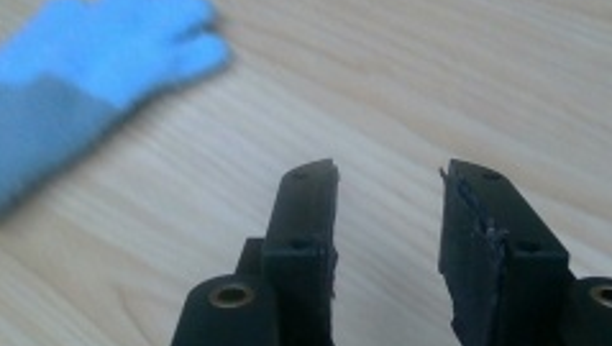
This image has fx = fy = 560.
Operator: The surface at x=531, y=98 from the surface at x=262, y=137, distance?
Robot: 4.4 inches
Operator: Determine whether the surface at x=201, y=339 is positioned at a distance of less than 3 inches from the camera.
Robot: yes
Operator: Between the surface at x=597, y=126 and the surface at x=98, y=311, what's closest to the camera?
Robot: the surface at x=98, y=311
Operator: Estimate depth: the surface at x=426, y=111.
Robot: 8.9 inches
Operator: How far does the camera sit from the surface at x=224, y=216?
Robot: 7.9 inches
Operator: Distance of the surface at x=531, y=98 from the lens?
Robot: 8.9 inches
